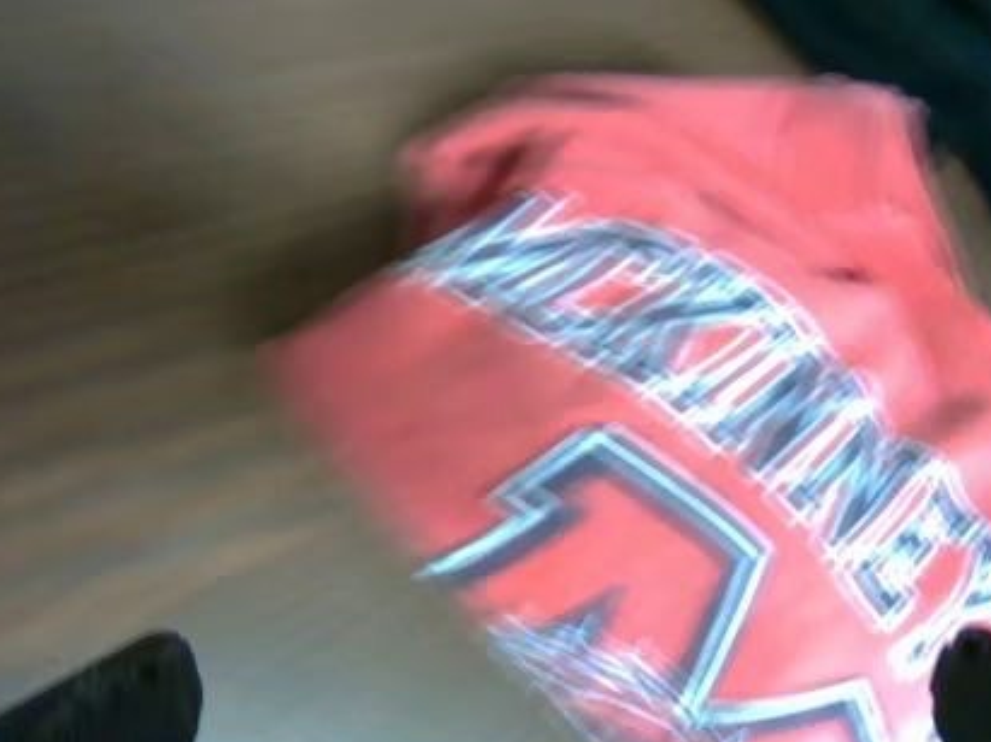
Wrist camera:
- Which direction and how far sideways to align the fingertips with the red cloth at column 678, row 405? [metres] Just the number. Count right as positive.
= +0.027
